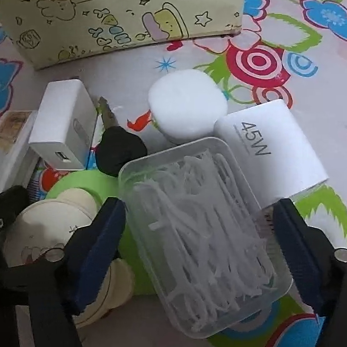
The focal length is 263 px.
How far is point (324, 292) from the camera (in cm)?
6.1
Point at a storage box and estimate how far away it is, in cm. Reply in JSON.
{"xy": [124, 2], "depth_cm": 16.9}
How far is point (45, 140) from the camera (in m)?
0.13
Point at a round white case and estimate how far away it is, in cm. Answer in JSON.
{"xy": [186, 103], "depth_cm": 16.0}
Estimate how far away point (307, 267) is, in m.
0.07
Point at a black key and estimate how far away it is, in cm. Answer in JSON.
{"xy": [120, 146], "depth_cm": 15.2}
